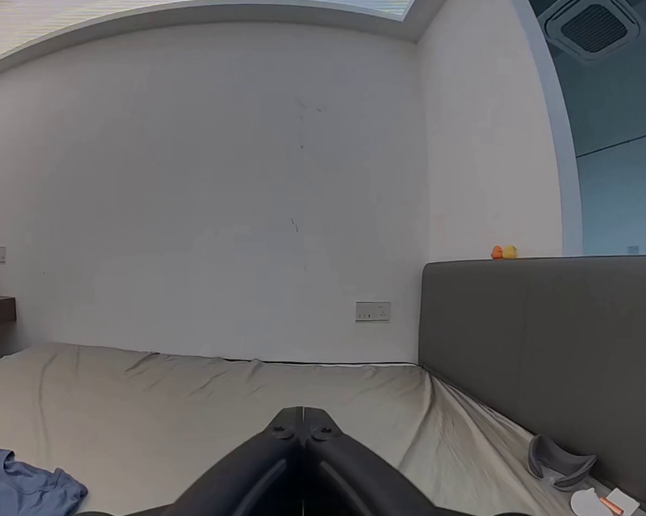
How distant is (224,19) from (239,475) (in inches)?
80.37

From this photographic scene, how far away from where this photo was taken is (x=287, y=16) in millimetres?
1422

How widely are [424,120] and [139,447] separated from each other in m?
1.875

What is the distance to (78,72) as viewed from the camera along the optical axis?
125.2 centimetres

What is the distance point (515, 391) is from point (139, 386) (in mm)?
1244

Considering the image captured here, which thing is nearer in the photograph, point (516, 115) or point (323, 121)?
point (516, 115)

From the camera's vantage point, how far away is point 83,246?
125.3cm

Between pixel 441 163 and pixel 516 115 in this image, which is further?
pixel 441 163

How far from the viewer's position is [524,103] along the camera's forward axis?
0.829 metres

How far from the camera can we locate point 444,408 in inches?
35.45

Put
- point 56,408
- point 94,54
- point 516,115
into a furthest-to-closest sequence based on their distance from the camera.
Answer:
point 94,54 → point 516,115 → point 56,408

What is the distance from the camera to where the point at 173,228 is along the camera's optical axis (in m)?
1.340

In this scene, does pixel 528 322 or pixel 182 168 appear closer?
pixel 528 322

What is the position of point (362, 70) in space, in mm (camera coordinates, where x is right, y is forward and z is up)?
(229, 1531, 1046)

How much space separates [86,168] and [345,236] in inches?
54.88

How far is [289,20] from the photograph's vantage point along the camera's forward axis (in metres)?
1.461

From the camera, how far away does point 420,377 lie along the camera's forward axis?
4.041 feet

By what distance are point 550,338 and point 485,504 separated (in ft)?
1.483

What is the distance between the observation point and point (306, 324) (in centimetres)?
142.6

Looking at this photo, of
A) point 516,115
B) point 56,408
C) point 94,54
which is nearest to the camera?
point 56,408

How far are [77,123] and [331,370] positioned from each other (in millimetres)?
1882

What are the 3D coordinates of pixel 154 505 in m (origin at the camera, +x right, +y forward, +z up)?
(-0.303, 0.381, -0.447)

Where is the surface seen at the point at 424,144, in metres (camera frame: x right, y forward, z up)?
(0.552, 1.559, 0.619)
